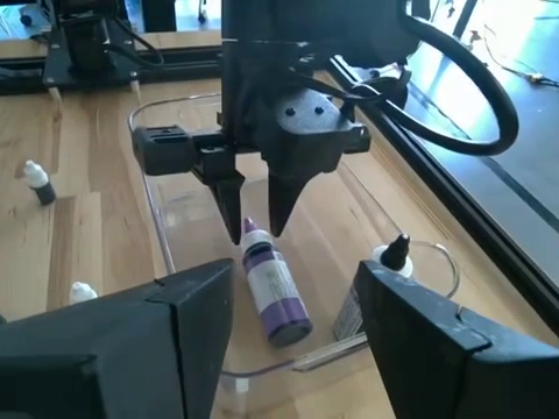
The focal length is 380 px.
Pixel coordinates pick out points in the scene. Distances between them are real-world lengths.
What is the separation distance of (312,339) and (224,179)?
0.146 metres

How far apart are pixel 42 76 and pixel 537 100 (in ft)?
9.316

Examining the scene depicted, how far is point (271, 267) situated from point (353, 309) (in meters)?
0.069

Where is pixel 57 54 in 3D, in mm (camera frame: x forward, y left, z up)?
(526, 318, 222)

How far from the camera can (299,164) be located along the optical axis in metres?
0.236

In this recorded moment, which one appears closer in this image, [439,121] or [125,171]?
[125,171]

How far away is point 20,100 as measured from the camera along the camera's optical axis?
1.607ft

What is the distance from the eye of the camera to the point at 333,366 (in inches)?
11.50

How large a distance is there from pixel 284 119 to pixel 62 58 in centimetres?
45.4

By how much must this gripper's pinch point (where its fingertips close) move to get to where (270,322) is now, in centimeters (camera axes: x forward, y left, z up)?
(15.9, 1.3, -6.2)

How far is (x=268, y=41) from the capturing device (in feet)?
0.776

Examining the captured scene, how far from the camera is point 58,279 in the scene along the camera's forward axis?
31.6cm

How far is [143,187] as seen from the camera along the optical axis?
1.325 feet

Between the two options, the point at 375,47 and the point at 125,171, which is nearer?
the point at 375,47

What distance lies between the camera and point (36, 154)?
16.62 inches

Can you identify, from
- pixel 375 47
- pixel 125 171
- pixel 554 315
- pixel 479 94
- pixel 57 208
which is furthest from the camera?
pixel 479 94

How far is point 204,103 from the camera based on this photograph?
532 mm

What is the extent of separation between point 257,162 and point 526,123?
2.385 metres

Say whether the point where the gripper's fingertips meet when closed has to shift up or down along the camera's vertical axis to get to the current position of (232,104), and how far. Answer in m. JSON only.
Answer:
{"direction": "up", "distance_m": 0.091}

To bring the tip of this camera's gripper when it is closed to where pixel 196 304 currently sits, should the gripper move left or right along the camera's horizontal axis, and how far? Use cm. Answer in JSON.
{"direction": "left", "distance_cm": 2.2}

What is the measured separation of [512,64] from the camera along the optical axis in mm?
2762

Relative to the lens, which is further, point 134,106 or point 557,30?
point 557,30

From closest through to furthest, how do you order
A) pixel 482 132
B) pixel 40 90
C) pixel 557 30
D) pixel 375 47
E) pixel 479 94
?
1. pixel 375 47
2. pixel 40 90
3. pixel 482 132
4. pixel 479 94
5. pixel 557 30

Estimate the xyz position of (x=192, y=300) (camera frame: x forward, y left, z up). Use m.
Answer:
(0.070, 0.016, -0.017)

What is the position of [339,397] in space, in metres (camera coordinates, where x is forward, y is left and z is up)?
(0.276, -0.043, -0.137)

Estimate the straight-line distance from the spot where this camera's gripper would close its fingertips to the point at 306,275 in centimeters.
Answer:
24.3

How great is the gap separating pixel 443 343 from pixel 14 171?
1.526 ft
